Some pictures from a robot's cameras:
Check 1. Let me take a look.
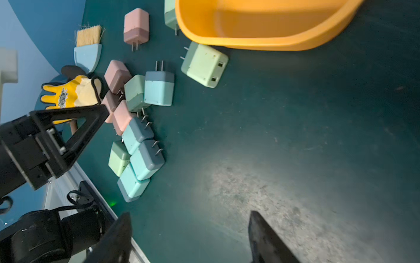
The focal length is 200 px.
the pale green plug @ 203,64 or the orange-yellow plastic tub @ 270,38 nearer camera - the orange-yellow plastic tub
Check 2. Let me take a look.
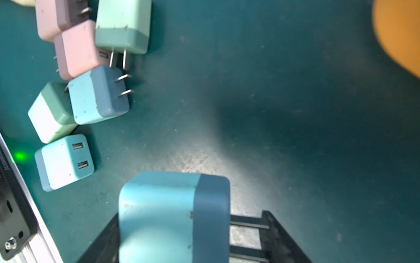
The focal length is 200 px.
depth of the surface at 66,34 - 160 millimetres
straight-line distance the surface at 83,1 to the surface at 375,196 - 274 millimetres
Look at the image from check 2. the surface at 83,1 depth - 170 millimetres
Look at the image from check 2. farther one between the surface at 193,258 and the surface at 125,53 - the surface at 125,53
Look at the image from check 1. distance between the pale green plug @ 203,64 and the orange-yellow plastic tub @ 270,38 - 97 millimetres
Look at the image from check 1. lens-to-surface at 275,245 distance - 84 millimetres
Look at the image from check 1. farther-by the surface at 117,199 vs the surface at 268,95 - 147 millimetres
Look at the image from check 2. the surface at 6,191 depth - 216 millimetres
